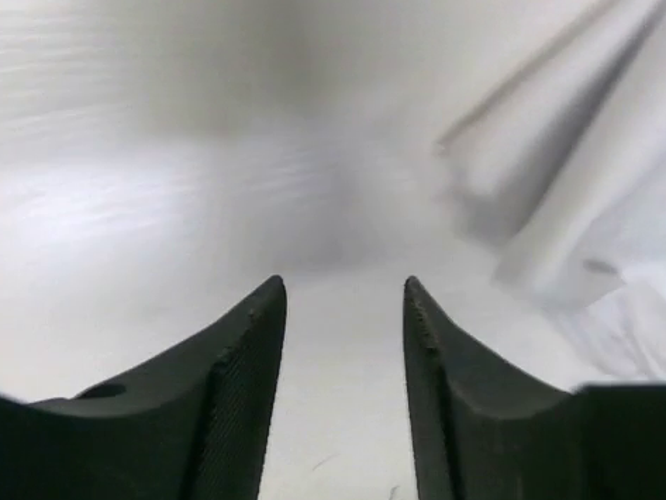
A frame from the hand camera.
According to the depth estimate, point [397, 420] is 27.5 cm from the camera.
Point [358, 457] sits 28.2 cm from the camera.
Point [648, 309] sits 27.8 cm from the camera.
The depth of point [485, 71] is 18.2 cm.
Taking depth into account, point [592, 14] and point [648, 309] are 16.6 cm apart.
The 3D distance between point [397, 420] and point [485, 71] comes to 17.2 cm.
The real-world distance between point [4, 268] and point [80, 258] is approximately 2.2 cm.
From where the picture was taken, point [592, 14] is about 18.0 cm away.
